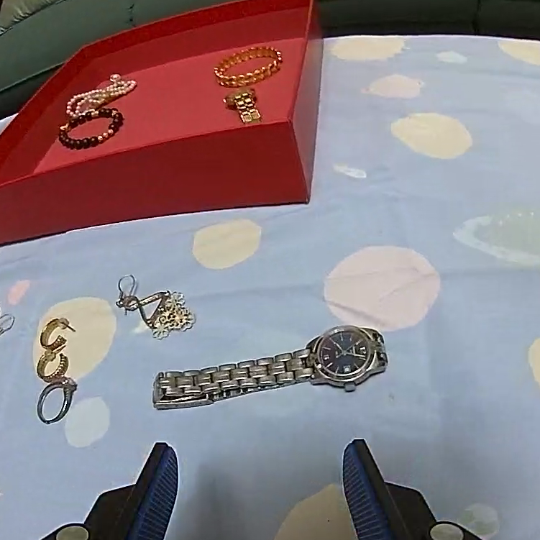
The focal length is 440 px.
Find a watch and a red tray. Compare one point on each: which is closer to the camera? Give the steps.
Watch: at (343, 357), depth ~ 16.4 cm
Red tray: at (183, 152), depth ~ 19.4 cm
Compare the depths: 16.4 < 19.4
Answer: watch
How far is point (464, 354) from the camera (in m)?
0.153
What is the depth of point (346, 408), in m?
0.155
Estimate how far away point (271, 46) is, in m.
0.334
